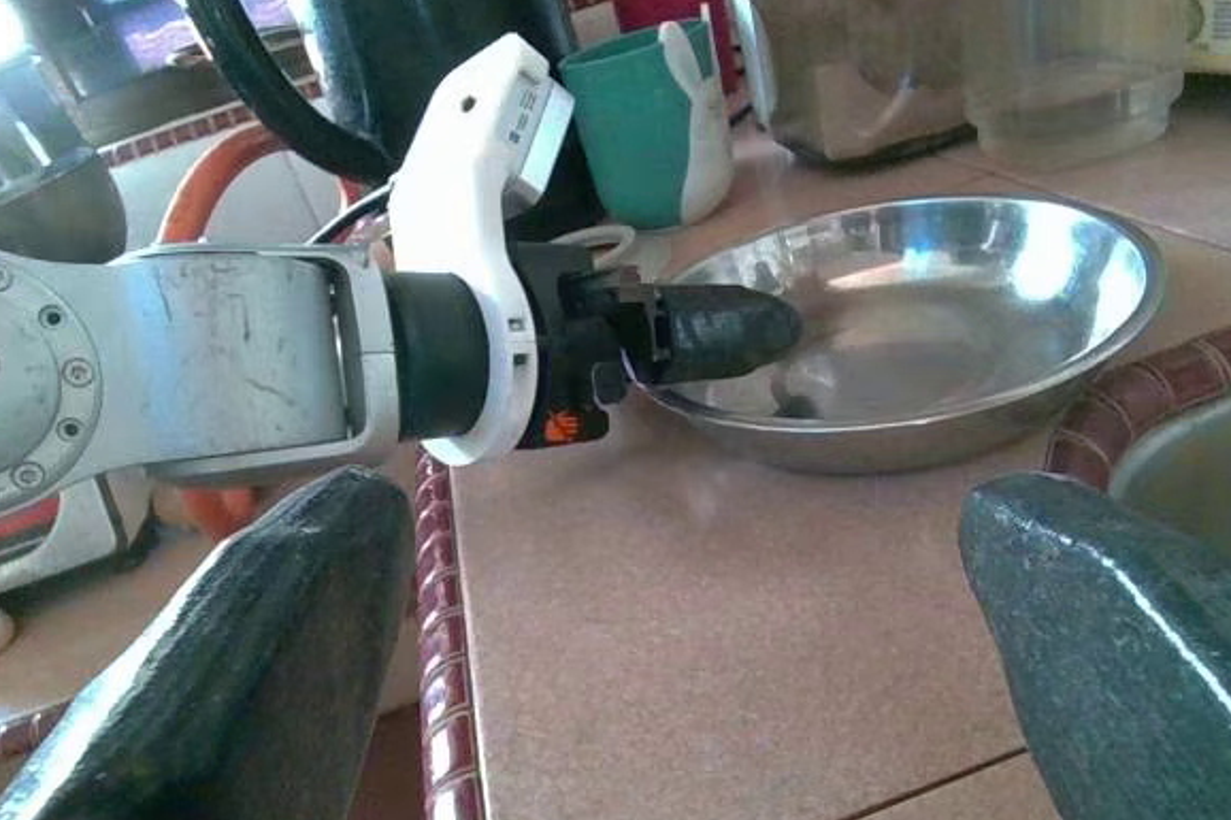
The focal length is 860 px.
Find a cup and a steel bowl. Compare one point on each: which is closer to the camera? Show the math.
Cup: at (650, 111), depth ≈ 43.0 cm
Steel bowl: at (957, 314), depth ≈ 30.7 cm
Compare the depths: 30.7 < 43.0
Answer: steel bowl
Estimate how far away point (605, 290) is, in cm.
25.3
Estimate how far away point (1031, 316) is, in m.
0.289
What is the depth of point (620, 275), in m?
0.262
